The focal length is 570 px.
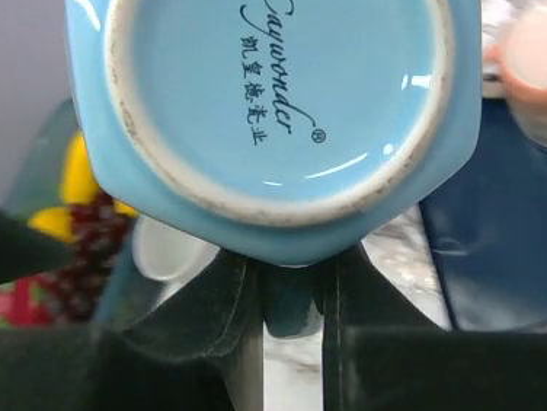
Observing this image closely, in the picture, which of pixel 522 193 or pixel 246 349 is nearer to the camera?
pixel 246 349

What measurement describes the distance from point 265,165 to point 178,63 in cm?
1.9

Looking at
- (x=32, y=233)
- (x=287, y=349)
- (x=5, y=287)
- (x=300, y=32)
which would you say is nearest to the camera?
(x=300, y=32)

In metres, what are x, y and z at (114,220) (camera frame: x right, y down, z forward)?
(-0.164, 0.014, 0.613)

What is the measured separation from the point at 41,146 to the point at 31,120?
0.209ft

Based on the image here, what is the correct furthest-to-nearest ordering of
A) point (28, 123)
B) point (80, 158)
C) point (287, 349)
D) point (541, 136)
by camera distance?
point (28, 123)
point (80, 158)
point (287, 349)
point (541, 136)

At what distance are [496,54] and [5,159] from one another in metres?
0.63

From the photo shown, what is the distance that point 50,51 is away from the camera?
0.76m

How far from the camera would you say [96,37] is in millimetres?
79

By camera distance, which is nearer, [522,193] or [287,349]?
[522,193]

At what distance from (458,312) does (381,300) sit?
389mm

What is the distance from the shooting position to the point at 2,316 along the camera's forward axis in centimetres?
64.0

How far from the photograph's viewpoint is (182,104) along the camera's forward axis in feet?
0.27

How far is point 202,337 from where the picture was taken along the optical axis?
76mm

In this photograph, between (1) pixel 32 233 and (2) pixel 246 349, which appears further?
(1) pixel 32 233

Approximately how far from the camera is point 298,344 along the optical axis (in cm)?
52.7

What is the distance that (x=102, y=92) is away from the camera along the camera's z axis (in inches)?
3.16

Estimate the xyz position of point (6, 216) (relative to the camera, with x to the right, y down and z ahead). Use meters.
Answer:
(-0.138, 0.005, 0.309)

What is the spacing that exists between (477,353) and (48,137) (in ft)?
2.51

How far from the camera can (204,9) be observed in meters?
0.08

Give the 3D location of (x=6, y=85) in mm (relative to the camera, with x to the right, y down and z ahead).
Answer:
(-336, -152, 736)

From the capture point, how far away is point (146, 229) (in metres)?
0.57

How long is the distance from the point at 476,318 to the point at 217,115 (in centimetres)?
40.6
